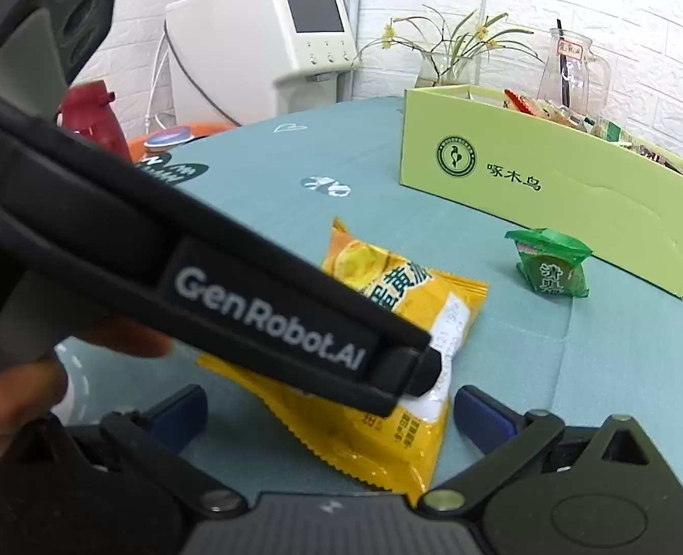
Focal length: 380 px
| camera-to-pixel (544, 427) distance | 0.078 metres |
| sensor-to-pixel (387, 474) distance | 0.115 metres |
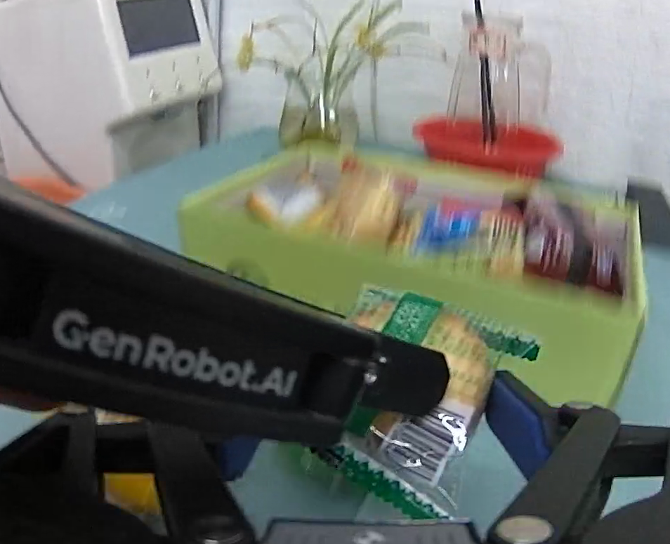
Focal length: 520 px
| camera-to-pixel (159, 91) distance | 0.732 metres |
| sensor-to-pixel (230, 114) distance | 0.895 metres |
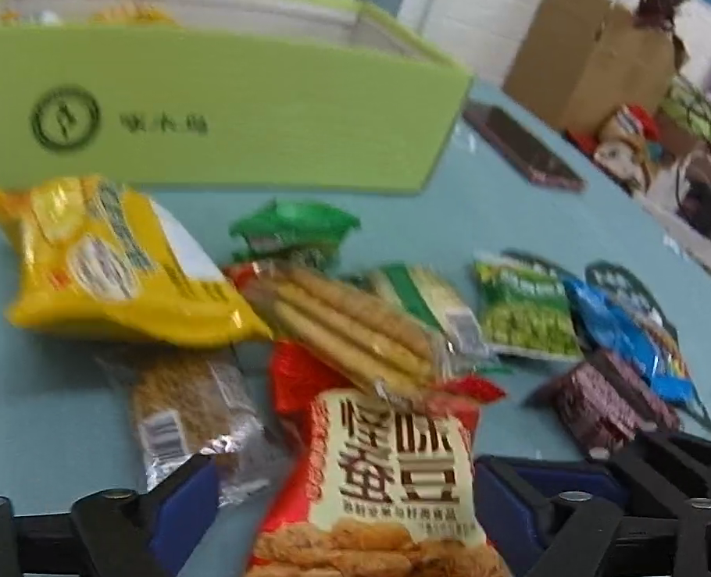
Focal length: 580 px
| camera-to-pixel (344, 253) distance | 0.307 metres |
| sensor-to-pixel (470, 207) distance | 0.401 metres |
